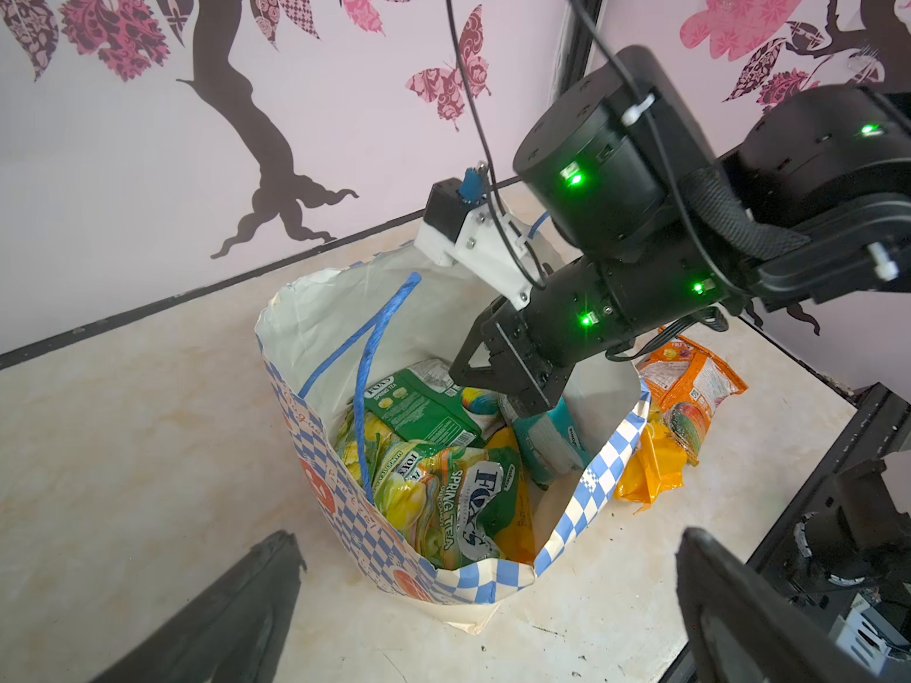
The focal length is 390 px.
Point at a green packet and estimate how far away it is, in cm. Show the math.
Location: (436, 412)
Edges: (387, 377), (486, 440)
Size in pixels = sqrt((486 - 387)^2 + (440 - 377)^2) = 117 px
Actual size: about 14.4 cm
Distance = focal length * actual size / size in pixels = 390 * 14.4 / 117 = 48.0 cm
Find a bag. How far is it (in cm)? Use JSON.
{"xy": [323, 312], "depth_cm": 32.3}
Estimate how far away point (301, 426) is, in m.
0.26
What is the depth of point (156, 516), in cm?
41.4
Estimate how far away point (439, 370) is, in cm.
51.0
